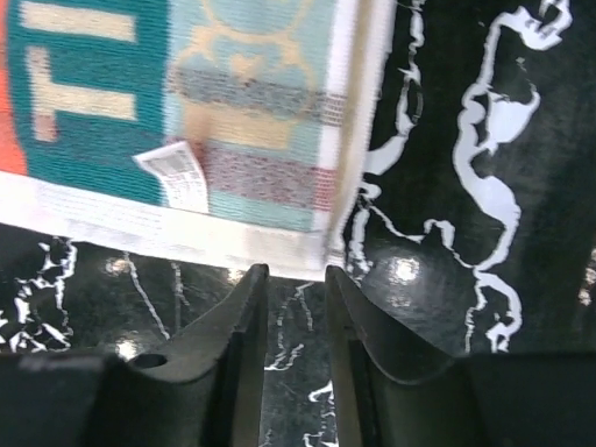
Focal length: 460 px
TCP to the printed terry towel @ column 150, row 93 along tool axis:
0.06 m
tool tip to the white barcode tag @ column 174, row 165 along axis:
0.04 m
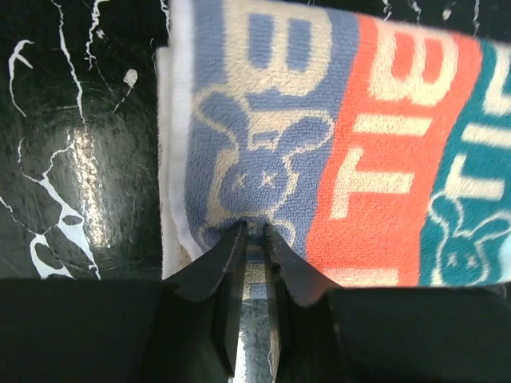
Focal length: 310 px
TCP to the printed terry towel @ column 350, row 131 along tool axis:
0.03 m
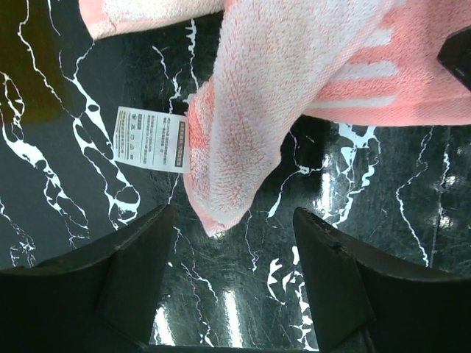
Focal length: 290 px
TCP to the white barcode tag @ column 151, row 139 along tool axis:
0.03 m
